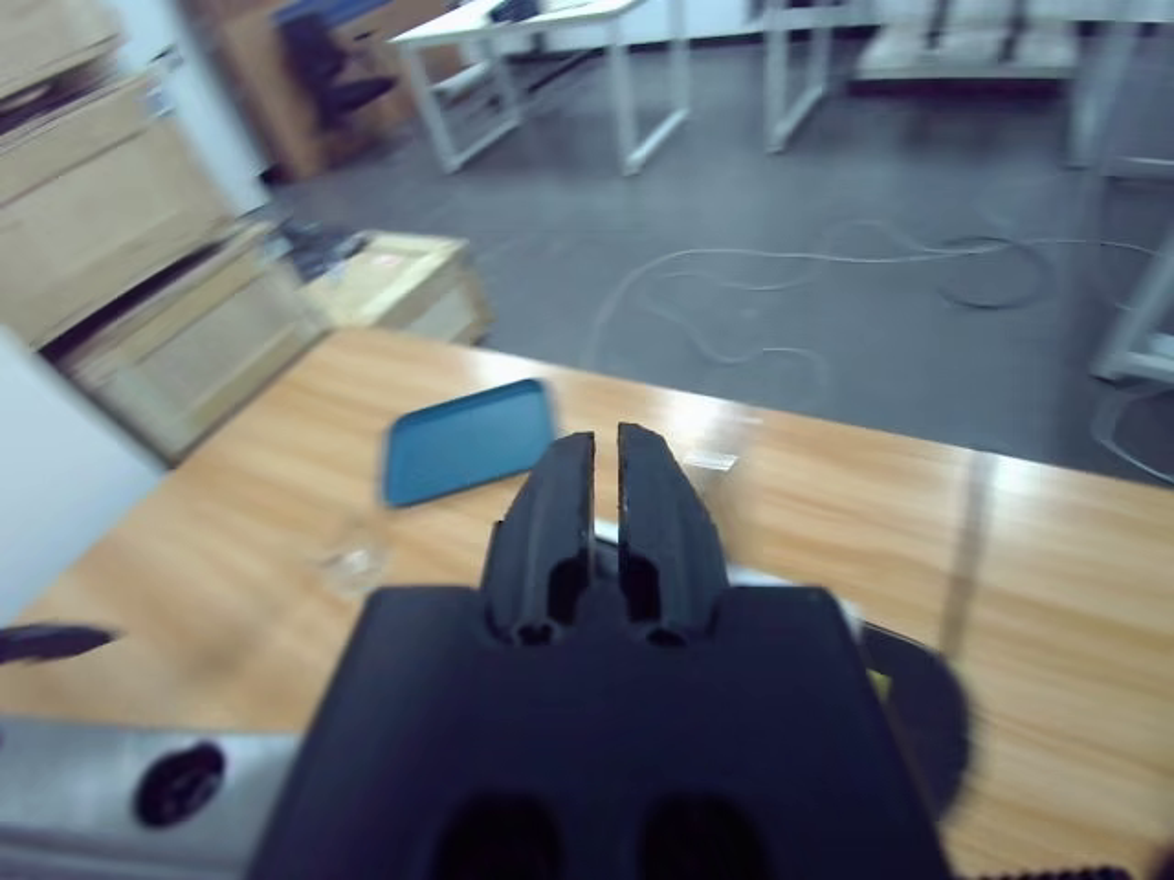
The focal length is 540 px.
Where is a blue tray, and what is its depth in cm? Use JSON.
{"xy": [490, 435], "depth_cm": 71.7}
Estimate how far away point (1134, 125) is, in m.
2.117
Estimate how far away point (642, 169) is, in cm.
293.8
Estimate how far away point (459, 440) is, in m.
0.720
